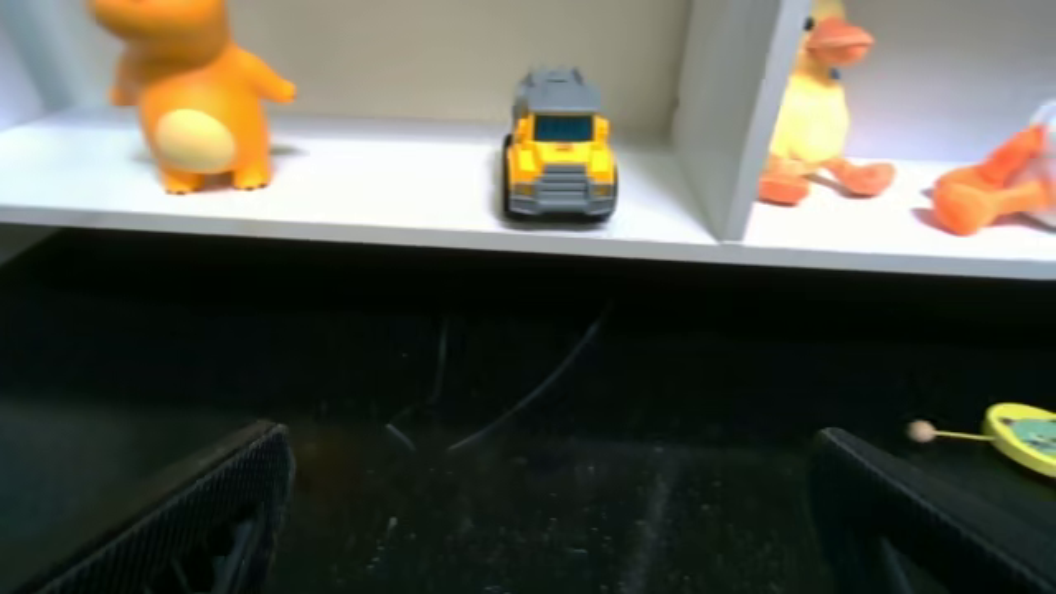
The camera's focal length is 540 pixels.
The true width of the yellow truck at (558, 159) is 0.055 m.
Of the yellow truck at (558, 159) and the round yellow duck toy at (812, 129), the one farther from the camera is the round yellow duck toy.
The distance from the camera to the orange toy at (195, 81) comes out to 0.290 m.
